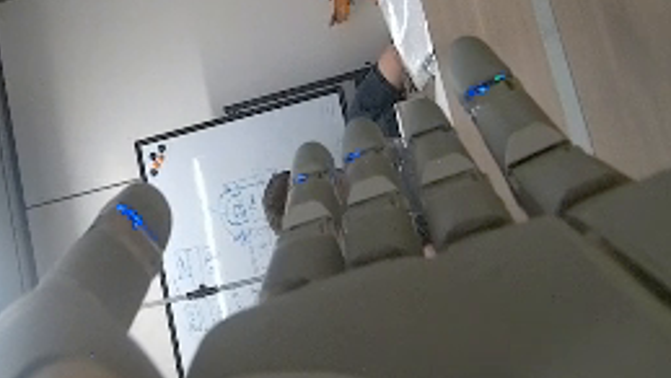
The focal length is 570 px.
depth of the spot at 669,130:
0.19 metres.
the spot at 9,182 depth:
2.27 metres.
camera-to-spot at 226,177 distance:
2.03 metres.
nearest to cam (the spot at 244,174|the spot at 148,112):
The spot at 244,174.
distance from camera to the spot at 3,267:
2.15 metres.
